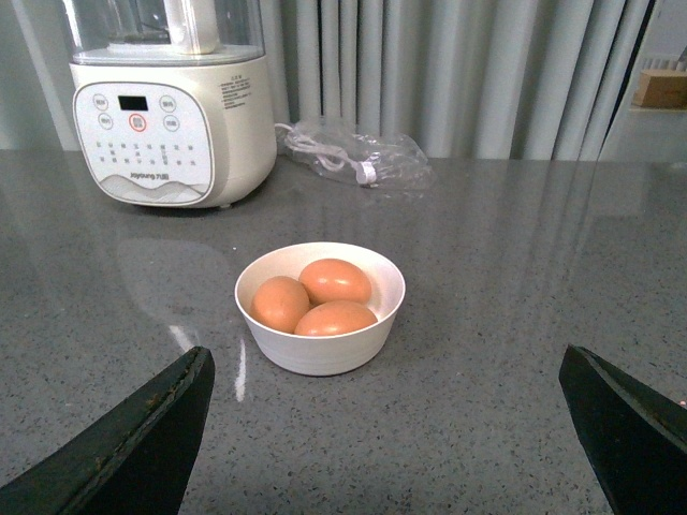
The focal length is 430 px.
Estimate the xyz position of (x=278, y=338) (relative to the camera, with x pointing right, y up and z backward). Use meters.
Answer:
(-0.040, -0.046, -0.260)

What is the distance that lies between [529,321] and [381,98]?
47.4cm

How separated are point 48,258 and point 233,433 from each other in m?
0.31

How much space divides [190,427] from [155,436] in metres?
0.01

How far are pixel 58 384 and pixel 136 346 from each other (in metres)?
0.05

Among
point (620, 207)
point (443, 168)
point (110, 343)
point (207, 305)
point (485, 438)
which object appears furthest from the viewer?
point (443, 168)

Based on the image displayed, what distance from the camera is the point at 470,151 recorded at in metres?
0.73

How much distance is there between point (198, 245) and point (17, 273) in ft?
0.54

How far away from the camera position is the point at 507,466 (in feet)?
0.76

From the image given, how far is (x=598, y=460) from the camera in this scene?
0.09m

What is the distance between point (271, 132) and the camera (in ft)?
1.82

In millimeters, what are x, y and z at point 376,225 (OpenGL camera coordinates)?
(37, 43, -492)

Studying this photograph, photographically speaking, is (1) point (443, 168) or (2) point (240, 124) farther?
(1) point (443, 168)

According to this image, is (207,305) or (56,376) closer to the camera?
(56,376)

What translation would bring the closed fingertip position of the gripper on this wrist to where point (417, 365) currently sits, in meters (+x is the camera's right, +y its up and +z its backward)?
(0.043, -0.049, -0.198)

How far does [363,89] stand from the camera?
0.68m

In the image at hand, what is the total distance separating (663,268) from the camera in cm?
41.2

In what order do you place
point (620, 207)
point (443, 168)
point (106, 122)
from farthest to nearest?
point (443, 168) > point (620, 207) > point (106, 122)

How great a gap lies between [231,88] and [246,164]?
0.09m

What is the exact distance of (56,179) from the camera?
617 mm

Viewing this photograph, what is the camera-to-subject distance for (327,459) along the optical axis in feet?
0.77

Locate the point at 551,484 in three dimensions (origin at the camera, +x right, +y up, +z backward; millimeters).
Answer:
(109, -117, -223)

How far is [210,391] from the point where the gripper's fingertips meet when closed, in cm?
4.0

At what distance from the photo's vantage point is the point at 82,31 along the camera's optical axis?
0.44 meters

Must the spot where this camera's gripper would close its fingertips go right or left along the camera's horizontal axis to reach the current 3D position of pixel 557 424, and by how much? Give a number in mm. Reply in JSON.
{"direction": "right", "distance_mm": 121}

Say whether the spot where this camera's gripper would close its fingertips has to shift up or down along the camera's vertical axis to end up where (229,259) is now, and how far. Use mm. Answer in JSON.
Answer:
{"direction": "up", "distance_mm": 26}

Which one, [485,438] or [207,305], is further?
[207,305]
